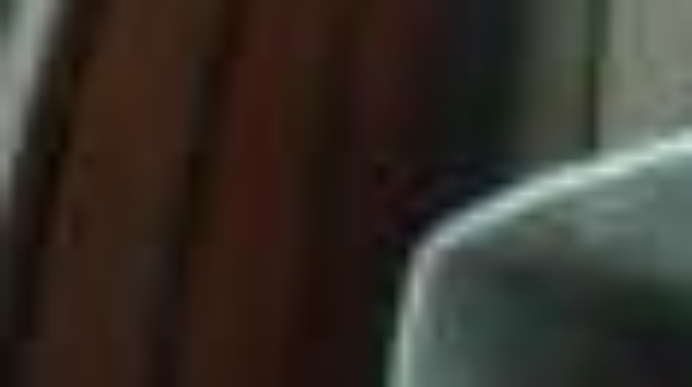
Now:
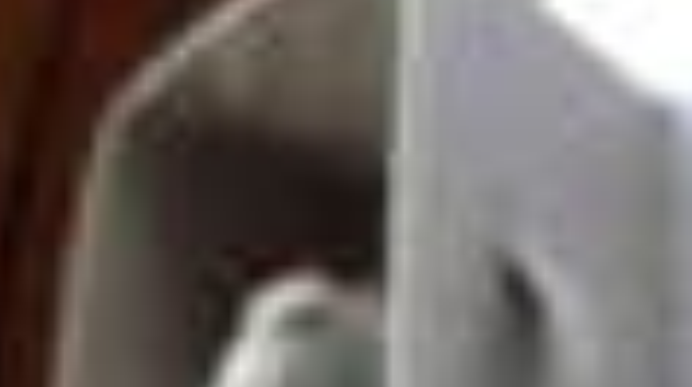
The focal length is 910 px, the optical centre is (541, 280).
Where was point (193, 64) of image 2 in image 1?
[556, 203]
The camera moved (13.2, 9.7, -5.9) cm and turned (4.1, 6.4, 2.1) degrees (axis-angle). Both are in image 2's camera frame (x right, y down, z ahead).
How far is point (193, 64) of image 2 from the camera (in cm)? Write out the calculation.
Match in image 1: (556, 203)
Lens distortion: too large to triangulate
Depth: about 41.7 cm
